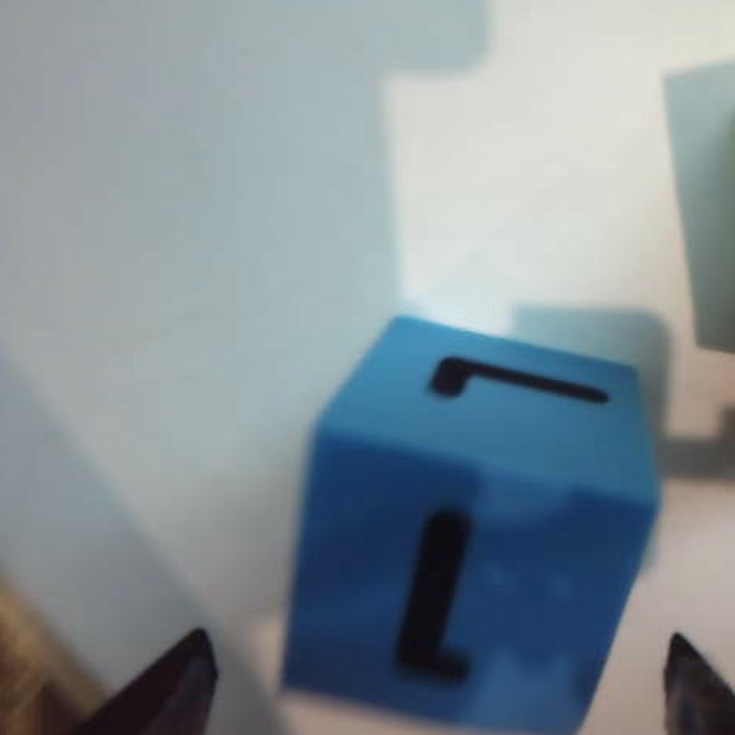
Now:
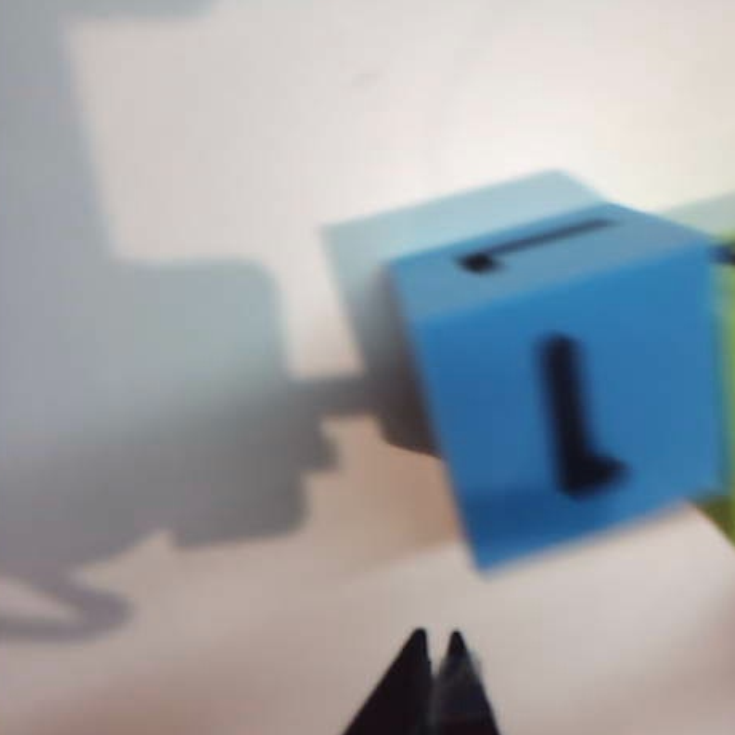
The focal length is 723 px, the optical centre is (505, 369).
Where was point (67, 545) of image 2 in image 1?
hidden
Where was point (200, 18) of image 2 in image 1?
out of view
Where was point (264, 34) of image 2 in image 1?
out of view
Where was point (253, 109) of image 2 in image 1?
out of view
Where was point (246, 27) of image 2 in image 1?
out of view
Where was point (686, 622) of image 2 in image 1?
out of view
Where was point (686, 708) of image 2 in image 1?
out of view
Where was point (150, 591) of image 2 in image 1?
hidden
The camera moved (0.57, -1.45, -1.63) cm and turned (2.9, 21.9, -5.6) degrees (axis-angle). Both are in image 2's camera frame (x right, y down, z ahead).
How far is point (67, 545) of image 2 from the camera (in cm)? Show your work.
Match in image 1: hidden, so can't triangulate
Depth by eye ≈ 15.9 cm
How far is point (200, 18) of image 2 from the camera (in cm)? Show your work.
Match in image 1: out of view, so can't triangulate
Depth by eye ≈ 13.0 cm
